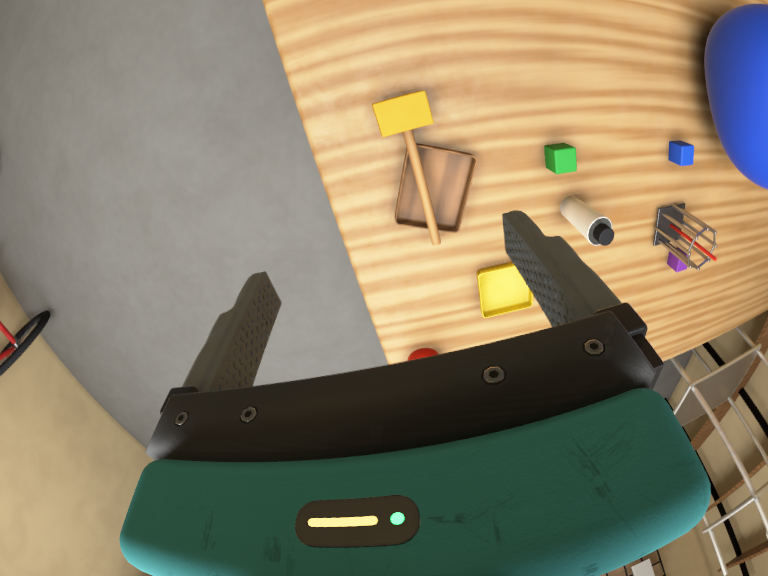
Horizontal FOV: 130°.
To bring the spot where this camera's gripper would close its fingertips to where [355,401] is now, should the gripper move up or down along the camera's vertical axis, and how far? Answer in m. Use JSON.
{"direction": "down", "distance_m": 0.034}

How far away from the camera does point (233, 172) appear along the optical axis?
130.3 cm

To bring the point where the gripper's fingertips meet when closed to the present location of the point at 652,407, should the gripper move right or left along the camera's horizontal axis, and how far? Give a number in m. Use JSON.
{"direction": "right", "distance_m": 0.043}

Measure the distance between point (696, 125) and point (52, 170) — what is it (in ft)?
9.001

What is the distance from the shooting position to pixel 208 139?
121.1cm

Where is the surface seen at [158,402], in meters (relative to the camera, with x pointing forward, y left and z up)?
(2.252, 1.866, -0.947)

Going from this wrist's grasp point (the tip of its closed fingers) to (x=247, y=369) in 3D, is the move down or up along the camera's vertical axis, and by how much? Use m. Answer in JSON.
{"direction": "down", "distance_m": 0.043}

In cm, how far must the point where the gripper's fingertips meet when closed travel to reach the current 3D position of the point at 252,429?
10.4

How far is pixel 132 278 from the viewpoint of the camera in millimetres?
1586

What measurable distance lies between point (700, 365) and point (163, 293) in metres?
4.112

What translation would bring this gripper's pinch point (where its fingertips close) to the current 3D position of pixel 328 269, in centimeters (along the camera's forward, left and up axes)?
(143.5, 26.4, 7.5)

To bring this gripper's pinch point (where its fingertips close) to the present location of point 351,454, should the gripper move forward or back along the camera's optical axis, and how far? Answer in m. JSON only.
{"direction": "back", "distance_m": 0.099}

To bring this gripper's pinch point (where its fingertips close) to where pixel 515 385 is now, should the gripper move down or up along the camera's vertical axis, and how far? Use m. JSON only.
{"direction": "down", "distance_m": 0.030}

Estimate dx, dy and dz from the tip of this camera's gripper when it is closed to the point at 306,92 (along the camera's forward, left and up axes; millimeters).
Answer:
(371, 138, 336)

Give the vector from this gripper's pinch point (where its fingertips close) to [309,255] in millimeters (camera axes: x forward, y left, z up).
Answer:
(1391, 347, 139)

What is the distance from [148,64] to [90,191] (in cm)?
77.0

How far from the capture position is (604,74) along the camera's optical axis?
1.576 feet

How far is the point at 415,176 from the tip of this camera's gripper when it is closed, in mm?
467

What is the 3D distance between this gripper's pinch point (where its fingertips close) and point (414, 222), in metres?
0.525

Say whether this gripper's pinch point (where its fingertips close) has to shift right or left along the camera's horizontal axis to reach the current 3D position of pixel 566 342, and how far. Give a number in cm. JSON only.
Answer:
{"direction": "right", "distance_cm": 3.5}
